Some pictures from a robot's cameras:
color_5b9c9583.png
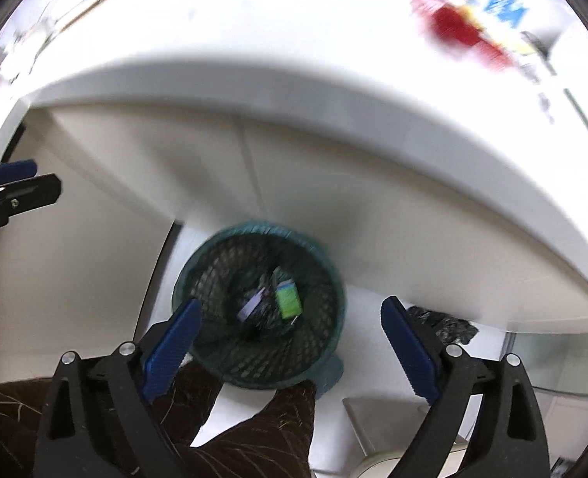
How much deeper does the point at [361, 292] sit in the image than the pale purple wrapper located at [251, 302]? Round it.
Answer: about 0.28 meters
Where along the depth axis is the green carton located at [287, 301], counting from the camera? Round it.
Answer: about 0.56 meters
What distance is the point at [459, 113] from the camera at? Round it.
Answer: about 0.08 meters
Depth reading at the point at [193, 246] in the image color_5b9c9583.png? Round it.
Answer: about 0.89 meters
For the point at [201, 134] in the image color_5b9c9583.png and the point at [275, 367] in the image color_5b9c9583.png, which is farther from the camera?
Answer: the point at [275, 367] in the image color_5b9c9583.png
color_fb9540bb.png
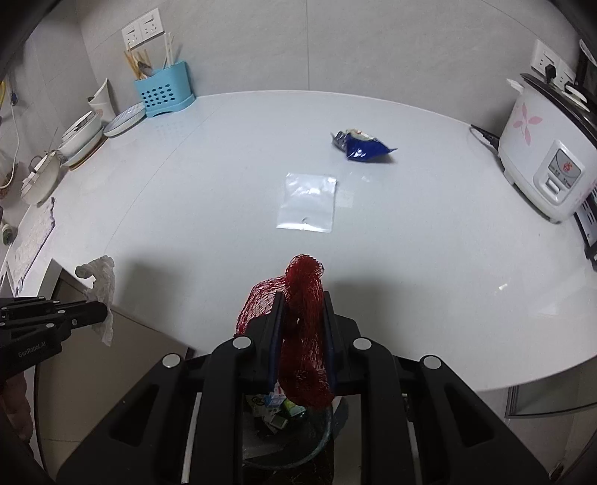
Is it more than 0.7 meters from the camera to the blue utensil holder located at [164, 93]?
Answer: no
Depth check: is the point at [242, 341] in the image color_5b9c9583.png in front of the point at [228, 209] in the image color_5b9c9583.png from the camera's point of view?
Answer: no
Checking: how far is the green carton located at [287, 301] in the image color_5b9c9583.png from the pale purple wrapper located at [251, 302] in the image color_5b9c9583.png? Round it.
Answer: about 0.10 meters
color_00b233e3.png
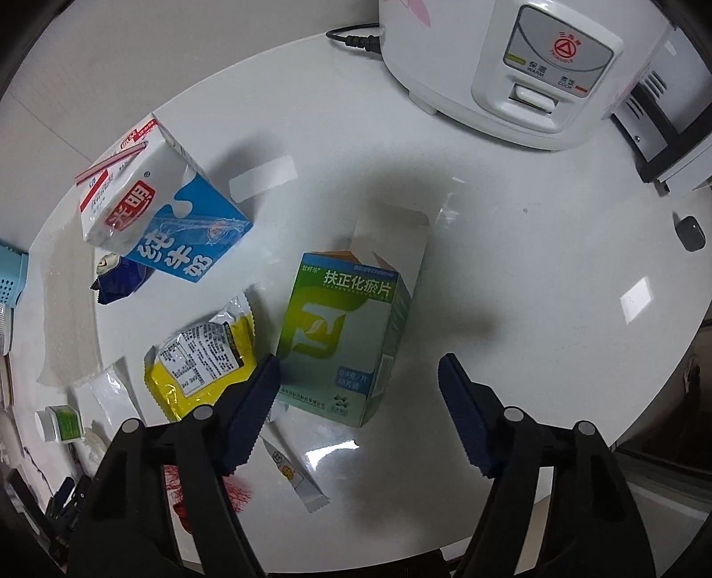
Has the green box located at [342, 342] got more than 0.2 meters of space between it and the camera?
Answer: no
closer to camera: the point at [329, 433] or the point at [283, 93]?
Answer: the point at [329, 433]
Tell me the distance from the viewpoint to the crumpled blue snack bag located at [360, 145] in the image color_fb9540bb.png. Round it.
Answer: about 0.28 meters
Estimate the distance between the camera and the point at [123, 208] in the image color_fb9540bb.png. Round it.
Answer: about 0.28 meters
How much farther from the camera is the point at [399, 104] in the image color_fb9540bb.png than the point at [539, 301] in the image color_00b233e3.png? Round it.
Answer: 0.26 meters
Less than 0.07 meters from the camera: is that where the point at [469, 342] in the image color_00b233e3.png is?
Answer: no
